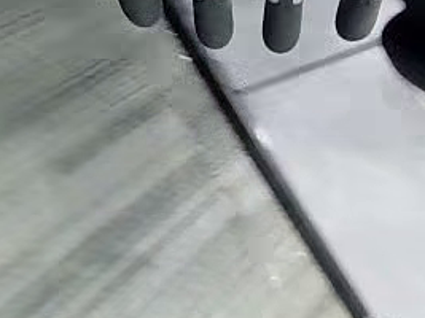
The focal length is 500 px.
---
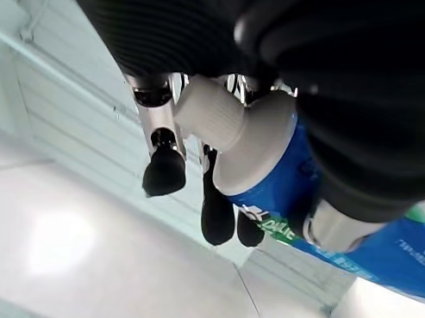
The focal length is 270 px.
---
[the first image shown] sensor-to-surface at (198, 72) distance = 0.708 m.
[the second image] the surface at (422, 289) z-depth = 0.122 m.
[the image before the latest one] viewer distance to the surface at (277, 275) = 0.733 m.
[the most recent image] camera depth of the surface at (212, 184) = 0.144 m.
